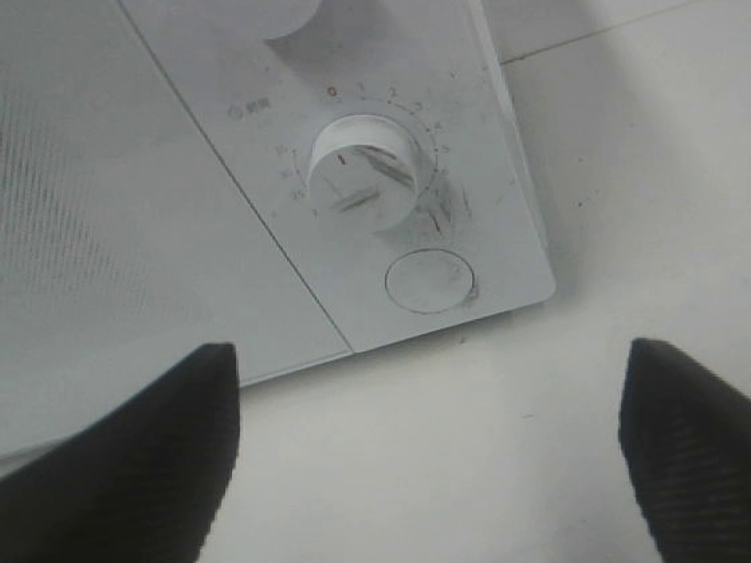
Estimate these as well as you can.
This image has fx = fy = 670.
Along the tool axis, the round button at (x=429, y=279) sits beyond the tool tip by 13.9 centimetres.
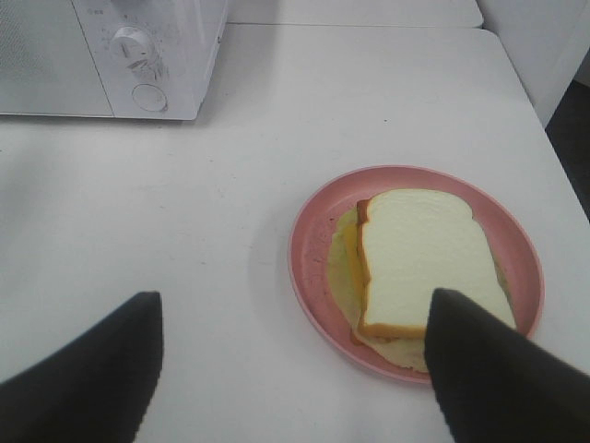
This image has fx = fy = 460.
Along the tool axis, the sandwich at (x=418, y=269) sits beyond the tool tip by 21.1 centimetres.
